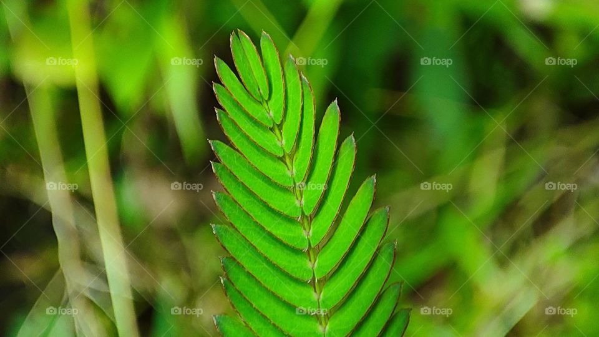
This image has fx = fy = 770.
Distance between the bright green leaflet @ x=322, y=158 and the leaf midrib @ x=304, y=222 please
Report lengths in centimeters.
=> 0.6 cm.
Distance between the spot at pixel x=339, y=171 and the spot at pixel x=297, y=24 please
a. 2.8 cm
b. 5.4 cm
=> a. 2.8 cm
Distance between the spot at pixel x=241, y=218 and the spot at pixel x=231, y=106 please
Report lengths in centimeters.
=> 1.0 cm.
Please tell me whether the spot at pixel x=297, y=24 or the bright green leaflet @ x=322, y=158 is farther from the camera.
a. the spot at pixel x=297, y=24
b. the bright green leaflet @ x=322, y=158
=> a. the spot at pixel x=297, y=24
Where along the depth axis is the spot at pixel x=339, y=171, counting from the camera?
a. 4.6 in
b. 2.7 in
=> b. 2.7 in
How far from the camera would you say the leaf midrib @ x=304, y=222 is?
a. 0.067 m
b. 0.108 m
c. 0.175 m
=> a. 0.067 m
